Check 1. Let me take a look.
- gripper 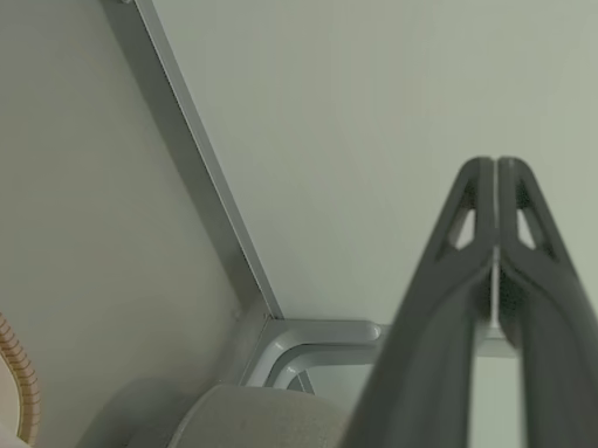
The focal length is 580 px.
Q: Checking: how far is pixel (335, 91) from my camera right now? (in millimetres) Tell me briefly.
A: Roughly 681 millimeters from the viewpoint.
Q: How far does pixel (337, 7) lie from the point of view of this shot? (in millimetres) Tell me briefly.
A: Approximately 607 millimeters.
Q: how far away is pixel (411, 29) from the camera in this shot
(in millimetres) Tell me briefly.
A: Maybe 592 millimeters.
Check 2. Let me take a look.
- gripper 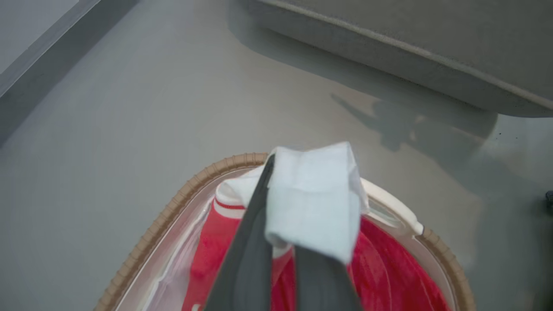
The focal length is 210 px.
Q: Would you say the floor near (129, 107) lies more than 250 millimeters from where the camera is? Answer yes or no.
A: Yes
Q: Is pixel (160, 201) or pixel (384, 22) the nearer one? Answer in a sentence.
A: It's pixel (384, 22).
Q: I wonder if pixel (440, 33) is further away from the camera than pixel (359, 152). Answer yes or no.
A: No
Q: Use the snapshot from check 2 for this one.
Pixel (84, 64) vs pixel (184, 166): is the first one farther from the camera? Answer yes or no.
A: Yes
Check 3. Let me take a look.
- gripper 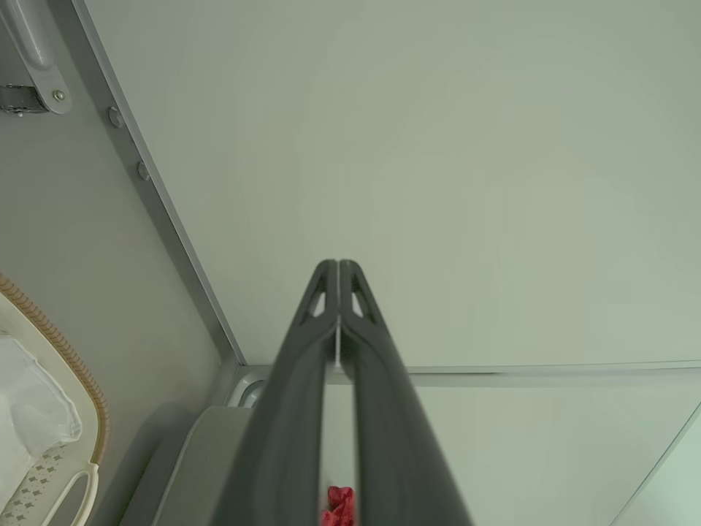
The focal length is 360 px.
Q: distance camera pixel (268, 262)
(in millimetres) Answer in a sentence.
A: Its depth is about 735 millimeters.
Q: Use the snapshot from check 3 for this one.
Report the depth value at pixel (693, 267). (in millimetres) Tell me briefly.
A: 636 millimeters, roughly.
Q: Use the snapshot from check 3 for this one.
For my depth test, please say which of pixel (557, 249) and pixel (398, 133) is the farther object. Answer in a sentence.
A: That's pixel (557, 249).
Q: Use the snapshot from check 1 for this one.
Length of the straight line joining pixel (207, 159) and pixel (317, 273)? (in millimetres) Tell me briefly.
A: 234 millimeters or so.
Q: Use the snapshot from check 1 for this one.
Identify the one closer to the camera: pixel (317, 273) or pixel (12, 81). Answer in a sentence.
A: That's pixel (12, 81).
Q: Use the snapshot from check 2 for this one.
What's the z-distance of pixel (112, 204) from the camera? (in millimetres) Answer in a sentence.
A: The depth is 302 millimeters.
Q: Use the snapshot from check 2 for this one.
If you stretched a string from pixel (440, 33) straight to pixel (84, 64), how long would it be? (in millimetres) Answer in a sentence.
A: It comes to 577 millimeters.
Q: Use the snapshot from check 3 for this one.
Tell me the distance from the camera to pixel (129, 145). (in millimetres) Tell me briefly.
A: Close to 660 millimeters.
